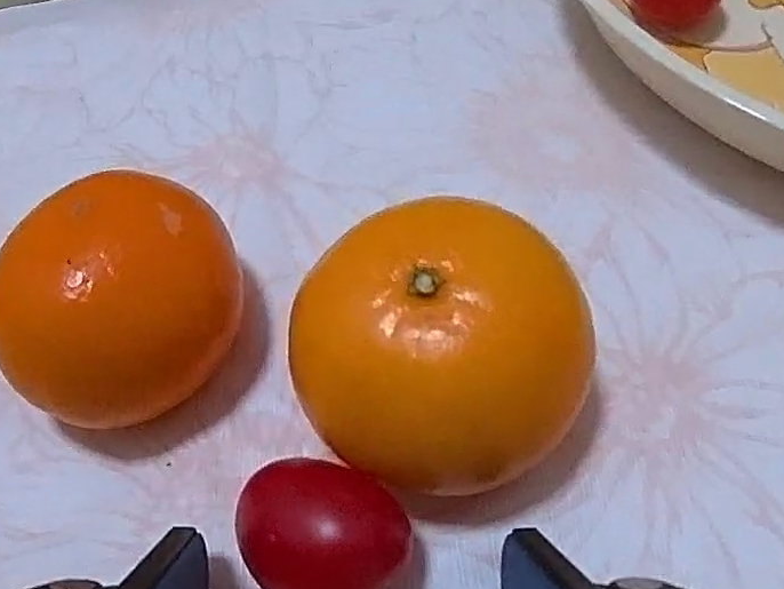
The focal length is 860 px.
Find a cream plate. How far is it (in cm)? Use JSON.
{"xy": [772, 77], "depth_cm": 22.2}
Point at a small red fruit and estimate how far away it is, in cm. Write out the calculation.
Pixel: (321, 536)
Opposite edges: (242, 491), (392, 583)
Size in the image = sqrt((392 - 242)**2 + (583 - 491)**2) = 176 px
True size ~ 3.3 cm
Distance from the camera = focal length * true size / size in the image = 860 * 3.3 / 176 = 16.1 cm
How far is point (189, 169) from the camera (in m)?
0.234
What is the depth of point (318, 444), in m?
0.185
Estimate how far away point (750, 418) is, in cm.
17.4
